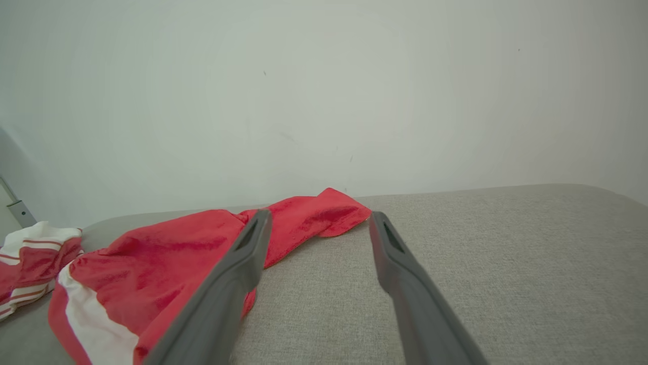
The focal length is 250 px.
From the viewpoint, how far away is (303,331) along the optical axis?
0.684 feet

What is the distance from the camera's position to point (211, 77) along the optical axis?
0.645 meters

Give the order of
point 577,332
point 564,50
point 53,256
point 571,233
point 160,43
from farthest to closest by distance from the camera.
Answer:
point 160,43, point 564,50, point 53,256, point 571,233, point 577,332

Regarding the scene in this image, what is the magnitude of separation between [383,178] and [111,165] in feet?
2.931

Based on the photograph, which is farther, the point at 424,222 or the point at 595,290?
the point at 424,222

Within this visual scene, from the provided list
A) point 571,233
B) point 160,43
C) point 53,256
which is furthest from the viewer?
point 160,43

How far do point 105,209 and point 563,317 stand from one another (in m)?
1.252

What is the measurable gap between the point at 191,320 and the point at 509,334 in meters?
0.218

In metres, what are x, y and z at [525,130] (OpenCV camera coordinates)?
(0.465, -0.166, 0.563)

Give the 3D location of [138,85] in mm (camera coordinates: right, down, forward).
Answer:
(-521, -328, 689)

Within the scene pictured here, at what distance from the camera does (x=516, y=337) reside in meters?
0.177

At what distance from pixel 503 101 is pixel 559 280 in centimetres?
48.6

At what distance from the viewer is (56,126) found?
798mm

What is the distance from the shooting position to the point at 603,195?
1.061ft

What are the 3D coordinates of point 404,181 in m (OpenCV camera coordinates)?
(0.216, -0.057, 0.668)

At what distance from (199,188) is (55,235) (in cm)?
43.2

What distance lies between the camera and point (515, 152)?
588 millimetres

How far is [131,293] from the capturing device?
24.4 centimetres

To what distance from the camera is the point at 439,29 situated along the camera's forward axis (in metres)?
0.516

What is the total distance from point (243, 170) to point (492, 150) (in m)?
0.662

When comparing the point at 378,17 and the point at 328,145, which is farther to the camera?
the point at 328,145

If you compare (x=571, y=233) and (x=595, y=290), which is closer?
(x=595, y=290)

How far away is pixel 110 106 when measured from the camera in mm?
731
